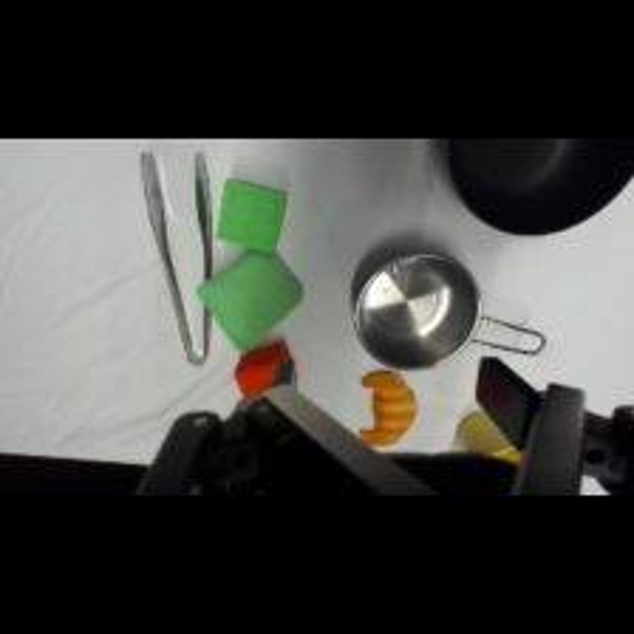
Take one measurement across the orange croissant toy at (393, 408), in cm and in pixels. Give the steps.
Physical size ≈ 5.3 cm
Endpoints: (373, 408), (415, 410)
Size in the image = √((415 - 373)² + (410 - 408)²) = 42 px
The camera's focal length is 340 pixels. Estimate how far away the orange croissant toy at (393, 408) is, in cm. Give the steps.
Distance from the camera = focal length × physical size / size in the image = 340 × 5.3 / 42 = 42.9 cm
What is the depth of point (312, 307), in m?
0.405
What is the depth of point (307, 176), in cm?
35.6
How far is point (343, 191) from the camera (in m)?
0.361
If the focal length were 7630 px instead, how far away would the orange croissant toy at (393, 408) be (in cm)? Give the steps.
Distance from the camera = focal length × physical size / size in the image = 7630 × 5.3 / 42 = 962.8 cm
